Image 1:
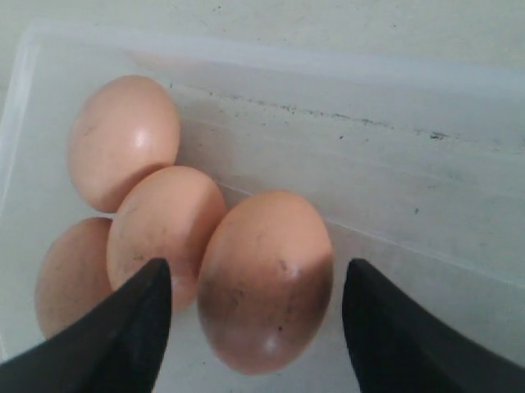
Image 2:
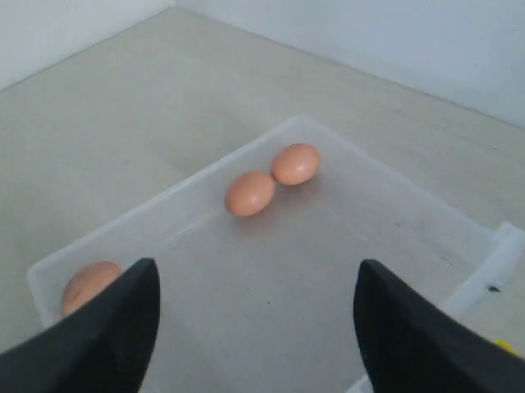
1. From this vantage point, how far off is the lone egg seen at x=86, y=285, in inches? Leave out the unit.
13.6
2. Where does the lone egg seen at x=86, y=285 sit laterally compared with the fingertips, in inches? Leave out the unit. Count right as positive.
-5.7
